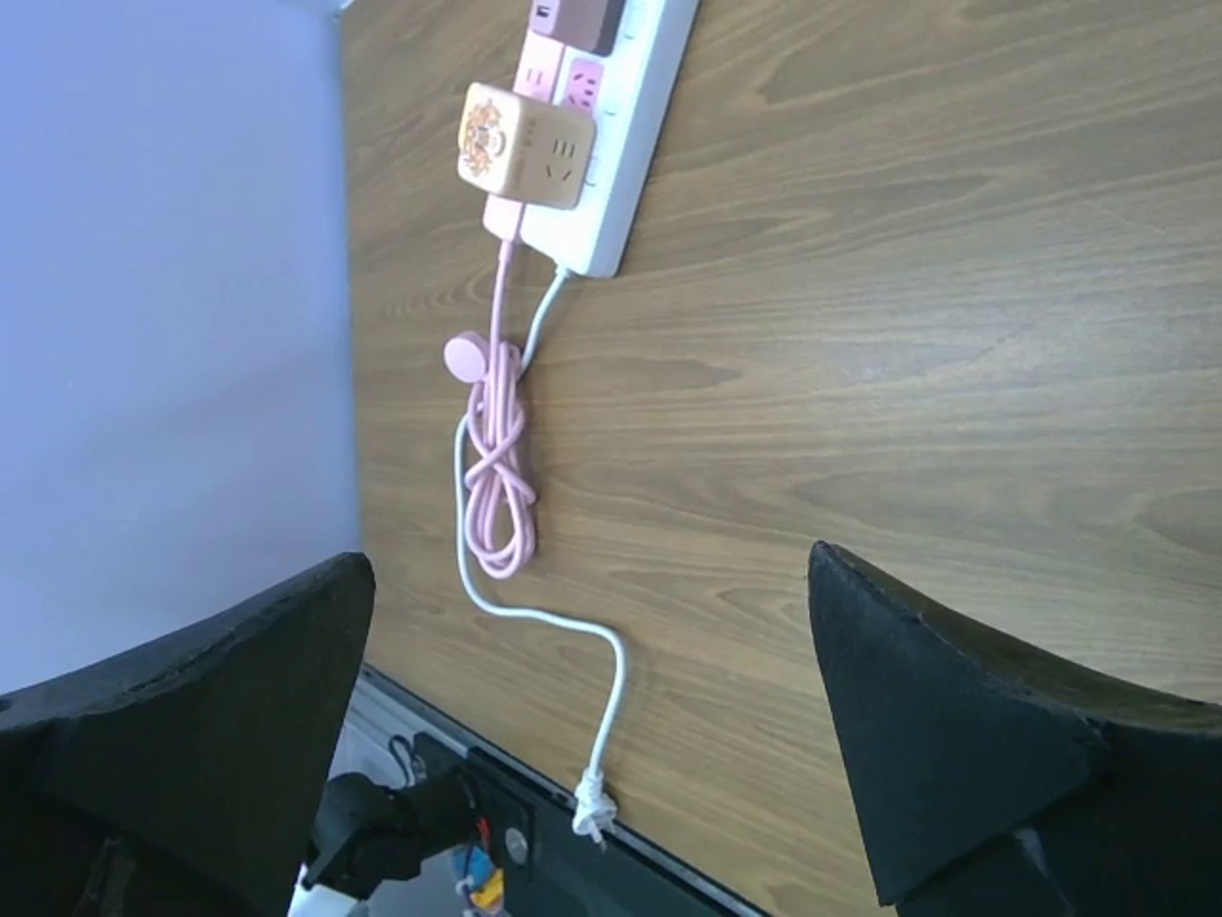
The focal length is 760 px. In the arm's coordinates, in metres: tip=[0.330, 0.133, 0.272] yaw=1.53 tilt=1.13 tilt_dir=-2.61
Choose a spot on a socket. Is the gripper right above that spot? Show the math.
Socket: at (583, 237)
Spot straight below the gripper: (1056, 501)
Gap right in the image ≈ -0.254 m
Gap up in the image ≈ 0.157 m
Image right, in the arm's axes = (cos(yaw), sin(yaw)) = (cos(1.53), sin(1.53)) = (0.041, 0.999)
Image up, in the arm's axes = (-sin(yaw), cos(yaw)) = (-0.999, 0.041)
Move = gap right × image right + gap up × image up = -0.254 × (0.041, 0.999) + 0.157 × (-0.999, 0.041) = (-0.167, -0.247) m
Target = tip + move = (0.330, 0.133) + (-0.167, -0.247) = (0.163, -0.114) m
Distance to move = √((-0.167)² + (-0.247)²) = 0.298 m
Lined up (within 0.02 m)? 0.298 ≥ 0.02, so no
